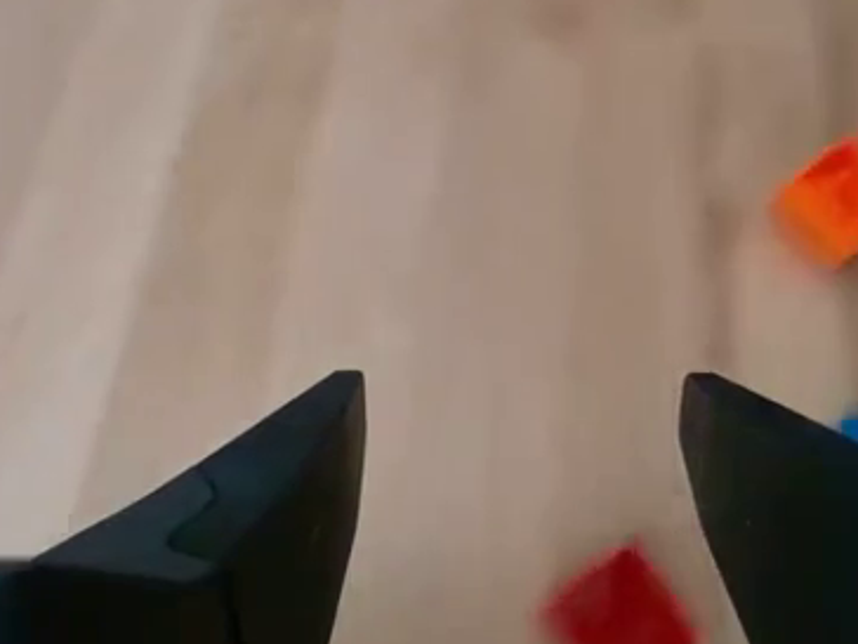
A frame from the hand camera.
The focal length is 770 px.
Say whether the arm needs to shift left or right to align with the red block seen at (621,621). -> Right, that's it.
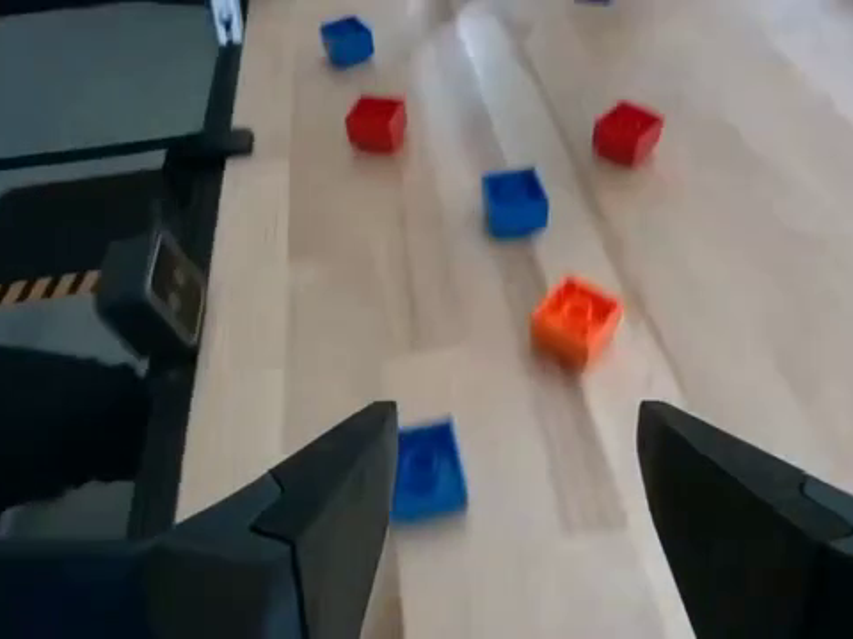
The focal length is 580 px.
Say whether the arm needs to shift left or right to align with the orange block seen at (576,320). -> Right, that's it.
